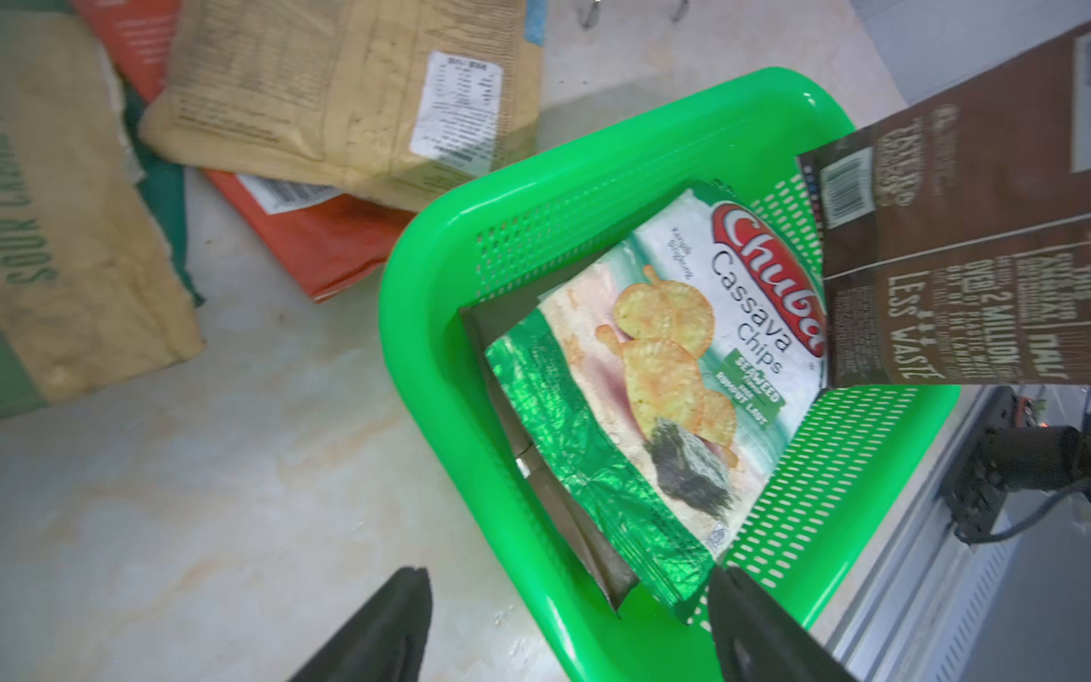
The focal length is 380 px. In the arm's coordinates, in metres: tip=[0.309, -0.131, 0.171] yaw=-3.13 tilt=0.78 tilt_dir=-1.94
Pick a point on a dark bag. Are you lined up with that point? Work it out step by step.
Dark bag: at (566, 518)
Spot straight below the gripper: (504, 531)
Error right in the picture ≈ 0.050 m
Error up in the picture ≈ -0.006 m (as if seen from straight overhead; perspective puts the point's pixel above the landing spot)
Picture right, in the arm's axes = (cos(yaw), sin(yaw)) = (cos(-3.13), sin(-3.13)) = (-1.000, -0.012)
Picture up, in the arm's axes = (-sin(yaw), cos(yaw)) = (0.012, -1.000)
Move = error right × picture right + error up × picture up = 0.050 × (-1.000, -0.012) + (-0.006) × (0.012, -1.000) = (-0.050, 0.005) m
Target = tip + move = (0.309, -0.131) + (-0.050, 0.005) = (0.259, -0.126) m
Length of the move = √((-0.050)² + 0.005²) = 0.050 m
Lined up (within 0.02 m)? 0.050 ≥ 0.02, so no
